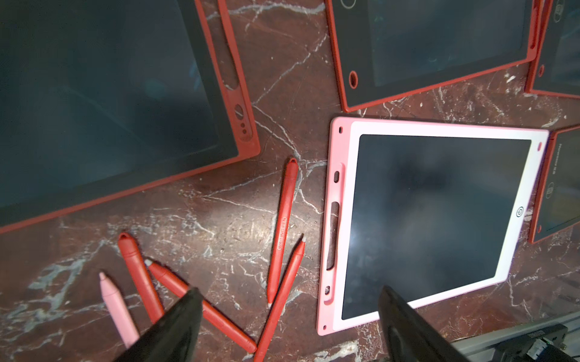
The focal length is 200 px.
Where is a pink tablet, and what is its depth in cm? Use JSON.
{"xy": [430, 186], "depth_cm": 19.6}
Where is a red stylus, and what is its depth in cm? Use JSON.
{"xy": [288, 184], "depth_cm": 15.1}
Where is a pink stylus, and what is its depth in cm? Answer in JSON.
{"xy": [109, 292], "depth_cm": 13.0}
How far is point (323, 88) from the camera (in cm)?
14.7
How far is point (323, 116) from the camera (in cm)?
15.2
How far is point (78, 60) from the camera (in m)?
0.103
